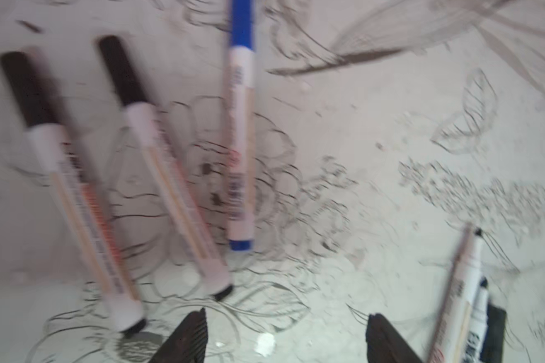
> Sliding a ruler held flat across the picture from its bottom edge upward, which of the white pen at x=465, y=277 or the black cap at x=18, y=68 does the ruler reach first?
the white pen
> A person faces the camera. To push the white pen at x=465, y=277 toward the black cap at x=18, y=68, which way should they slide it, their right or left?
right
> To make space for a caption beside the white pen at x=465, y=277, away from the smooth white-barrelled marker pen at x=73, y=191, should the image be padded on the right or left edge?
right
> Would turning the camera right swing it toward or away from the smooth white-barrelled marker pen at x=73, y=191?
away from
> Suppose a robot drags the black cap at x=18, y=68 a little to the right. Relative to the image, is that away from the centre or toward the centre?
toward the centre
